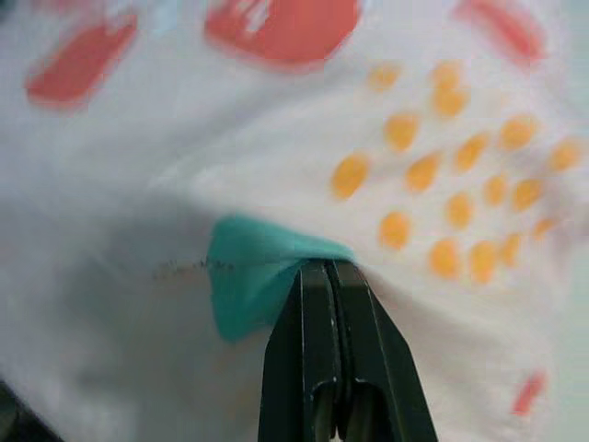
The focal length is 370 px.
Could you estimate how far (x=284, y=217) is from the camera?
0.10 metres

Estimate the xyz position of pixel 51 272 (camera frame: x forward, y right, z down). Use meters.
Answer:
(0.125, -0.081, 0.018)

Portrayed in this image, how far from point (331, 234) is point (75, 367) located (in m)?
0.10

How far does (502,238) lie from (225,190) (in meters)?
0.10

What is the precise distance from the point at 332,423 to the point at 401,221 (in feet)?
0.23

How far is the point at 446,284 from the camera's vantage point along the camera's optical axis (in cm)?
11.7

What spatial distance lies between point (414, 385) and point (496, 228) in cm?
8.9

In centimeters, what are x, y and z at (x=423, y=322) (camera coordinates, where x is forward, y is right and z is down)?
(11.3, 3.9, 3.2)

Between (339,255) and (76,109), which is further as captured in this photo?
(76,109)

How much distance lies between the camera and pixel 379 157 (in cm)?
12.1

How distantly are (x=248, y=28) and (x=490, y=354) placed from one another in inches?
5.32

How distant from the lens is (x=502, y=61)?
0.472 ft

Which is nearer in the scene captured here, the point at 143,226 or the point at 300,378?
the point at 300,378

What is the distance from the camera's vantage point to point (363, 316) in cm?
7.5

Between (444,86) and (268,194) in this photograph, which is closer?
(268,194)

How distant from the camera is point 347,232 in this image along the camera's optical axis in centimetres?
11.1

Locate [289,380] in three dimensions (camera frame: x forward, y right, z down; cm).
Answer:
(6.6, -0.1, 2.9)

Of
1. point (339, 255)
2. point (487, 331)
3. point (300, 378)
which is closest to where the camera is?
point (300, 378)

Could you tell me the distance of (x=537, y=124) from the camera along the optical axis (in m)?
0.14

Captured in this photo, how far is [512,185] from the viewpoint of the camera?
0.453ft

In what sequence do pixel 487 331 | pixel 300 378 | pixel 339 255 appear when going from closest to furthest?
pixel 300 378
pixel 339 255
pixel 487 331

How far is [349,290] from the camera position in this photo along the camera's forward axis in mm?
80

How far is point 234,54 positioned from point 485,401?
5.49 inches
